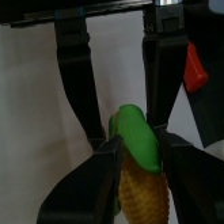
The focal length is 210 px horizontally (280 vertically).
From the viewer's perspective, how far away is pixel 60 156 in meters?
0.242

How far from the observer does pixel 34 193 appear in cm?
22.9

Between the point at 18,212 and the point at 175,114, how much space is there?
18.9cm

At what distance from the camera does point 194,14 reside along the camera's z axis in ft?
0.860

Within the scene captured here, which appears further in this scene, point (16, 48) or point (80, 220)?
point (16, 48)

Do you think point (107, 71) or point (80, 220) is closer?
point (80, 220)

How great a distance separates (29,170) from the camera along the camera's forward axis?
23.6cm

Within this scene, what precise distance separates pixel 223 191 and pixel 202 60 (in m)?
0.219

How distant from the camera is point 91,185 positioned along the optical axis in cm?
8.5

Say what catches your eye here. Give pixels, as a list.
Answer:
- husk (136,137)

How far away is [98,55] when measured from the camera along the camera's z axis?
10.72 inches

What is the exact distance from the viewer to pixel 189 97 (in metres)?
0.251

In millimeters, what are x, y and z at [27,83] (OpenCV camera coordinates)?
(-101, -26, 266)

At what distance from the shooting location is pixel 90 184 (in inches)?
3.41

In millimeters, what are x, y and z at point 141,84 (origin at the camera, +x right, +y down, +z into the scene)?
(37, -25, 259)

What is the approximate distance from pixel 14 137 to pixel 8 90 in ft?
0.150

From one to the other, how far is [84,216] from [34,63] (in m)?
0.232
